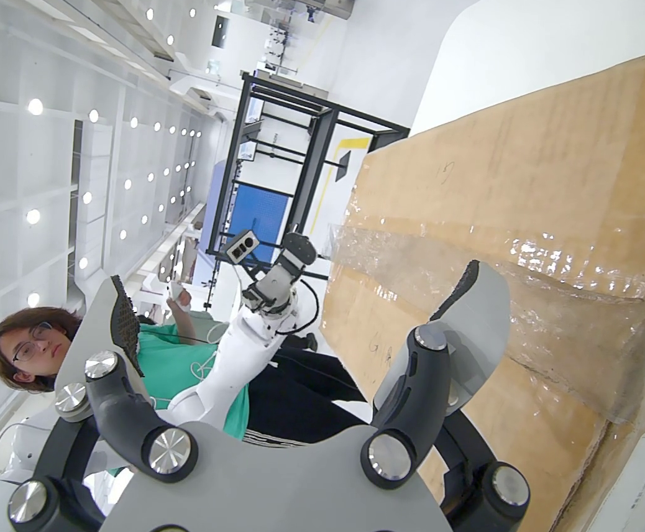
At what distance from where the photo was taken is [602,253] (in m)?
0.126

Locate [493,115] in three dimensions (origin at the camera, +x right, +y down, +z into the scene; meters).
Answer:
(0.108, -0.096, 0.191)

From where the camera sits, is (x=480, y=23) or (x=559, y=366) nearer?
(x=559, y=366)

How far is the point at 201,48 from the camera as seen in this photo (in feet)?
16.428

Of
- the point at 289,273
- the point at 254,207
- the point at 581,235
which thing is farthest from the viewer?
the point at 254,207

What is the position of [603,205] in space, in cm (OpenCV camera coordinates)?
(11.7, -2.5, 12.7)

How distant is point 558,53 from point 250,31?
6151 mm

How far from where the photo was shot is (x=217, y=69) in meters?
5.028

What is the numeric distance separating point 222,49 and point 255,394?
607.9 centimetres

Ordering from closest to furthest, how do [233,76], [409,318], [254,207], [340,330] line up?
[409,318] → [340,330] → [254,207] → [233,76]

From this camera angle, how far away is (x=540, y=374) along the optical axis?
0.148 metres

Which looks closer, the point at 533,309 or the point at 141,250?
the point at 533,309

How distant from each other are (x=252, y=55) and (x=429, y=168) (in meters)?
6.171

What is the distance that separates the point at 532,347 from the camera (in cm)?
15.5

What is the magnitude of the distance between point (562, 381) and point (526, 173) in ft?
0.341

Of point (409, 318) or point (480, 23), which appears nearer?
point (409, 318)

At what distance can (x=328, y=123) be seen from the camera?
1.198 m

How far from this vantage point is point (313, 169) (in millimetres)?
1277

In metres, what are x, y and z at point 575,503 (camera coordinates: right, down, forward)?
(0.105, 0.099, 0.127)

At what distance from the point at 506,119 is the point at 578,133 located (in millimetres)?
51

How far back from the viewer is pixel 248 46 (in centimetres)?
491.5

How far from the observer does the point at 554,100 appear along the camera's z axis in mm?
151
